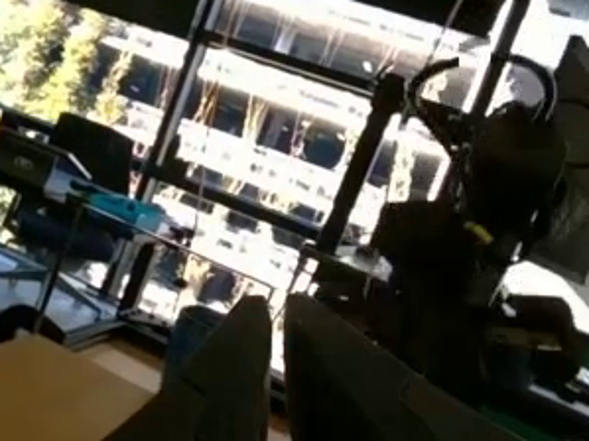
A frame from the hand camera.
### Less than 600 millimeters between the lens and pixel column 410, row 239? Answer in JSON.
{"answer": true}

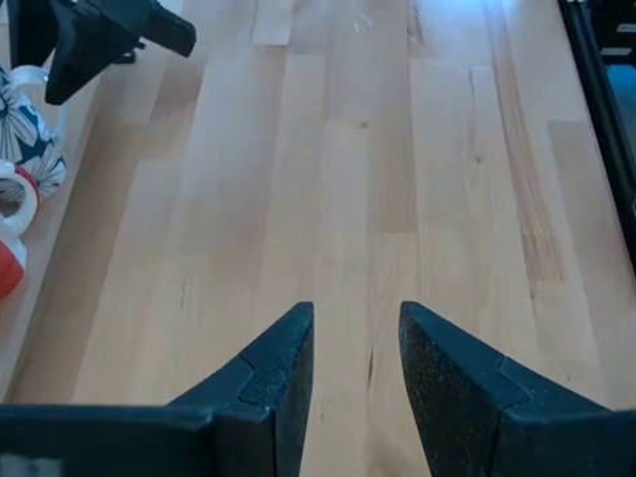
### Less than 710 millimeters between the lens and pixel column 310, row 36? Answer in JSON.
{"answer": true}

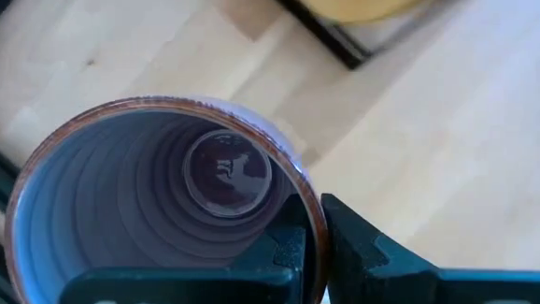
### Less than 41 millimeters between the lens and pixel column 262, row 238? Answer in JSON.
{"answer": false}

